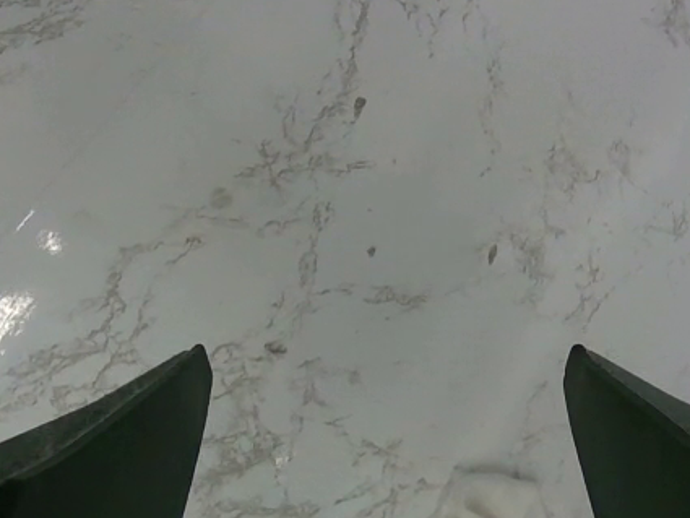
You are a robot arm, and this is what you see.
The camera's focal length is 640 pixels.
Depth order question: does the spot at (x=130, y=397) come after the spot at (x=203, y=54) going away from the camera? Answer yes or no.
Answer: No.
Depth order question: does the spot at (x=153, y=135) come after the spot at (x=633, y=47) going away from the camera? Answer yes or no.
Answer: No.
So how far away from us is the spot at (x=383, y=215) in this picture (metres)? Round it. Number only.
Answer: 0.40
